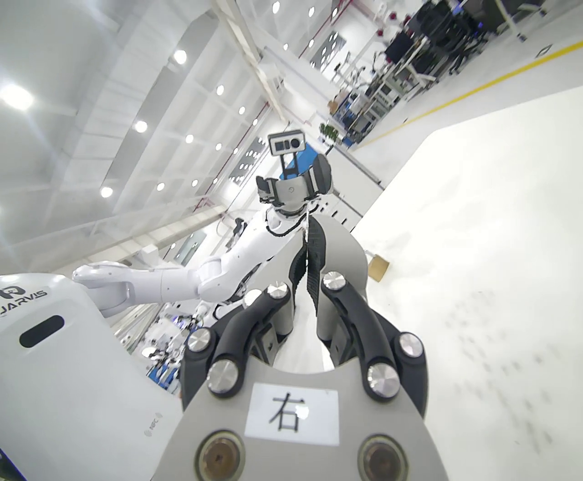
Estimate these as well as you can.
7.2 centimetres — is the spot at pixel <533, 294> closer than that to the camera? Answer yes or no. no
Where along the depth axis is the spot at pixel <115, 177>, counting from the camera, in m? About 3.627 metres.
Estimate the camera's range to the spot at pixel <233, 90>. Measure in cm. The depth is 472.5 centimetres.
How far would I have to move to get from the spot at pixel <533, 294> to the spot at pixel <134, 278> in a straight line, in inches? 26.1 inches or so.
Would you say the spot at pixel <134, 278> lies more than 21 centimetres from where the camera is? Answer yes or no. yes
